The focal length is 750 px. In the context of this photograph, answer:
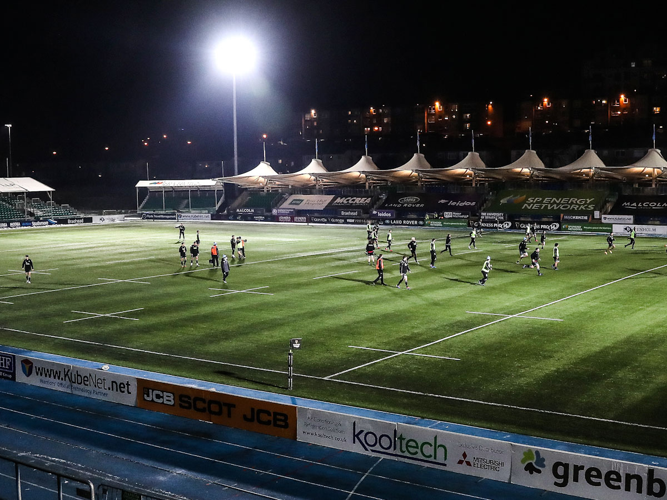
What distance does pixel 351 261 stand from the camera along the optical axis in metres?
46.6

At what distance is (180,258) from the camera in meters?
48.3

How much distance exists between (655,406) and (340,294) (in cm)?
1731

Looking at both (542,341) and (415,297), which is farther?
(415,297)

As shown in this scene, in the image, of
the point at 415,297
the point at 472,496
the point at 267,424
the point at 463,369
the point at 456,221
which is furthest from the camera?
the point at 456,221

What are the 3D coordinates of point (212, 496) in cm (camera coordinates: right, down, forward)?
(-204, 415, 1238)

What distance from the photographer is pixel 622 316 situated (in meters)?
28.6

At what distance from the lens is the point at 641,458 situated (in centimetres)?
1450

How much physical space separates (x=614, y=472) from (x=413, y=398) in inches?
286

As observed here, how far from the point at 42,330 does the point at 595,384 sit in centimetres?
1830

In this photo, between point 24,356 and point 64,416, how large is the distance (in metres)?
3.00

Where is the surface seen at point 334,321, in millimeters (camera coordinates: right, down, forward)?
(39, 2658, 27593)

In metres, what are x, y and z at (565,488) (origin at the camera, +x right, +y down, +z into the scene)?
(3.62, 3.74, 12.02)

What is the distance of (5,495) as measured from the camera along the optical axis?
1208cm

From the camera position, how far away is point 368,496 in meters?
12.5

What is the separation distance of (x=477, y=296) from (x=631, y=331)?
26.8ft

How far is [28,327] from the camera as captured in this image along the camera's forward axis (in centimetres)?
2659

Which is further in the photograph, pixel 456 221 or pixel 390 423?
pixel 456 221

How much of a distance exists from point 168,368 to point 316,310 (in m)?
9.59

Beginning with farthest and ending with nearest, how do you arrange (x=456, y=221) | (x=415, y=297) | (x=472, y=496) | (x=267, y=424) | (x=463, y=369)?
(x=456, y=221) → (x=415, y=297) → (x=463, y=369) → (x=267, y=424) → (x=472, y=496)

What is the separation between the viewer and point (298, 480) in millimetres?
13102

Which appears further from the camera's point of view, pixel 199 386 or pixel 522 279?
pixel 522 279

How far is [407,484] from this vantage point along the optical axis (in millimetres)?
13028
